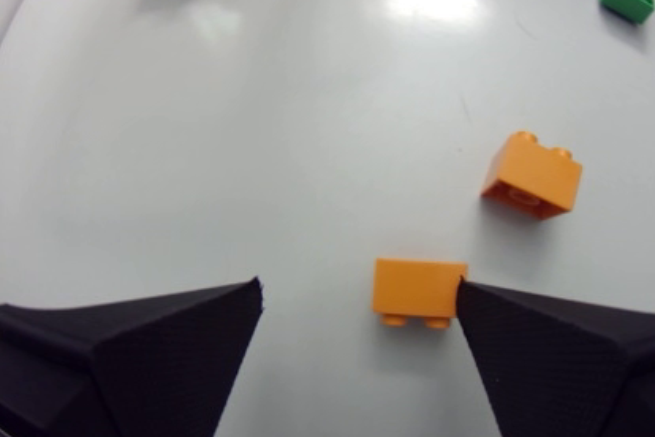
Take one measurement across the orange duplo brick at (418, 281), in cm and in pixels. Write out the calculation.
True size ≈ 1.9 cm
Endpoints: (417, 316), (420, 262)
Apparent size = √((420 − 417)² + (316 − 262)²) = 54 px
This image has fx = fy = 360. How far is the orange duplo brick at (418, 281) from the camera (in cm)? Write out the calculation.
Depth = focal length × true size / apparent size = 360 × 1.9 / 54 = 12.7 cm
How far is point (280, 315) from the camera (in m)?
0.153
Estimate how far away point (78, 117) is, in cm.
19.3
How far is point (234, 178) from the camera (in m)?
0.167
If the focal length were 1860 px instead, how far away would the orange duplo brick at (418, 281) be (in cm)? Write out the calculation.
Depth = focal length × true size / apparent size = 1860 × 1.9 / 54 = 65.4 cm
